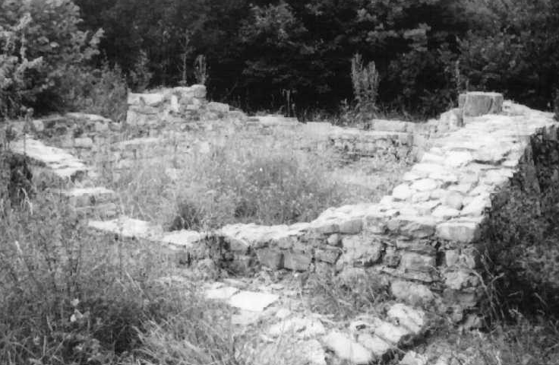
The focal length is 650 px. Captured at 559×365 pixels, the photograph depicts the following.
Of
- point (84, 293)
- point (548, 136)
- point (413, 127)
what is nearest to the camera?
point (84, 293)

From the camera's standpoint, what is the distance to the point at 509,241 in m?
4.41

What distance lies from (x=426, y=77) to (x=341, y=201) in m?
3.94

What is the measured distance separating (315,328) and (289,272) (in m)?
0.97

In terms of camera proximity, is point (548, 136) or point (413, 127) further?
point (413, 127)

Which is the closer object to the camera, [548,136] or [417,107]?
[548,136]

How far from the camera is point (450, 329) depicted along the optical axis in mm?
4085

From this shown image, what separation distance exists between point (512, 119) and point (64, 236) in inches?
196

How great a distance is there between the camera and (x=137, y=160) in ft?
25.7

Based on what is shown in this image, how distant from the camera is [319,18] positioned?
8.72 metres

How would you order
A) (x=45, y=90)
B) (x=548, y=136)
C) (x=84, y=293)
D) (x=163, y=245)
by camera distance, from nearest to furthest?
(x=84, y=293), (x=163, y=245), (x=548, y=136), (x=45, y=90)

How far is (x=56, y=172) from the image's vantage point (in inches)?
237

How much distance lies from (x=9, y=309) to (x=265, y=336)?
4.87ft

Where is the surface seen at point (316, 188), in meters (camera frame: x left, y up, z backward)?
(-0.37, -0.06, -6.53)

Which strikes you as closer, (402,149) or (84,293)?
(84,293)

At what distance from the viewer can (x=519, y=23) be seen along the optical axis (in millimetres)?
7109

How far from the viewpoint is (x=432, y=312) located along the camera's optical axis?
4.14 meters

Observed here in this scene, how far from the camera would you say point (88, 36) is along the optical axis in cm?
952

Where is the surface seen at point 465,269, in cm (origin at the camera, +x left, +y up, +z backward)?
(-119, -56, -415)

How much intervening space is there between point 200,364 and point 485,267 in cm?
185

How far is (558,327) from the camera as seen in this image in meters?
3.97

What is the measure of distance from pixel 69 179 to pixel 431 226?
3423 millimetres

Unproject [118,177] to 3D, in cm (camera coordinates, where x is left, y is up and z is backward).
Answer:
(174, 5, -704)
